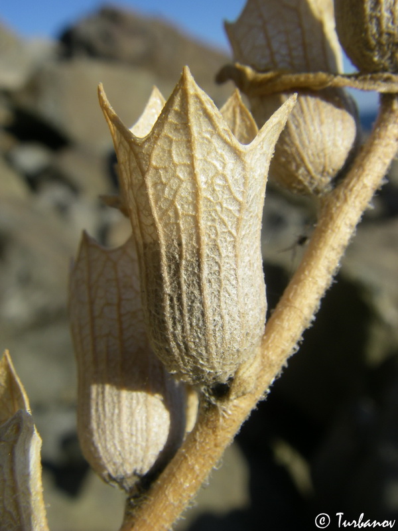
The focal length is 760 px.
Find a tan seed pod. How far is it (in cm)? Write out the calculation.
Location: (198, 233)
Opposite edges: (184, 71), (211, 384)
Apparent size = √((211 − 184)² + (384 − 71)²) = 314 px
Real size ≈ 2.4 cm
Depth = focal length × real size / apparent size = 760 × 2.4 / 314 = 5.8 cm
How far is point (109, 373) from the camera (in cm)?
7.0
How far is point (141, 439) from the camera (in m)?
0.069
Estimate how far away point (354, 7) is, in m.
0.064
